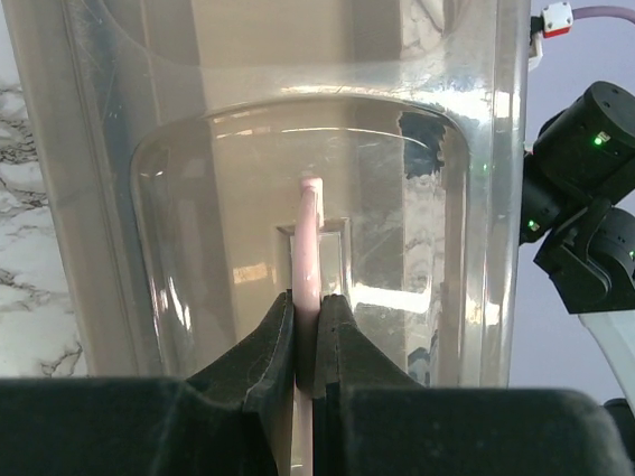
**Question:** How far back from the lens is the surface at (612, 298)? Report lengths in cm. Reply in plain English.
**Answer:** Close to 32.6 cm.

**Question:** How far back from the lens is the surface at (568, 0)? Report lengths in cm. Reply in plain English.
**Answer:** Close to 69.8 cm.

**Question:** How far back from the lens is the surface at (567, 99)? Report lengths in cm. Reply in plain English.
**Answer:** Close to 72.0 cm.

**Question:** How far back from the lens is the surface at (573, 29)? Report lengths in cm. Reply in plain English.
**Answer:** Close to 69.9 cm.

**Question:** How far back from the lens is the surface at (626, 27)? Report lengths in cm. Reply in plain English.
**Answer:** Close to 65.1 cm.

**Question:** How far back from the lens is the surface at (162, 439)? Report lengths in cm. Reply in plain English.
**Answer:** Close to 3.1 cm.

